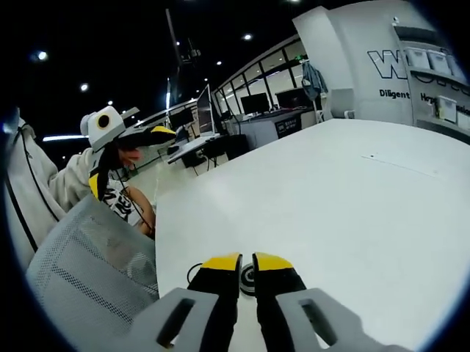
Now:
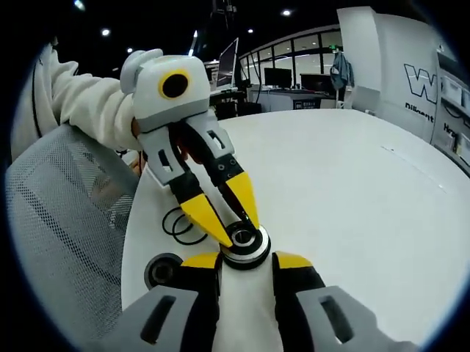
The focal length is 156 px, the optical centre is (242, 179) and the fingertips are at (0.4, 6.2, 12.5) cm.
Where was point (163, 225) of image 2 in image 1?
[187, 278]
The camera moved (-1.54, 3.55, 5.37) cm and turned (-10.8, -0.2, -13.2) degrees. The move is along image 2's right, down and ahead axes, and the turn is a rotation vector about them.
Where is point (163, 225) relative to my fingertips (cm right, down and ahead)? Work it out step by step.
In image 1: (187, 278)
Lens distortion: too large to triangulate
Estimated depth ≈ 15.9 cm
Right of the camera ≈ -9.2 cm
Down from the camera ≈ 5.3 cm
From the fingertips = (right, down, depth) - fingertips = (-9.2, 5.3, 15.9) - (0.4, 6.2, 12.5) = (-9.6, -0.9, 3.4) cm
Would the fingertips close on that exact spot? no
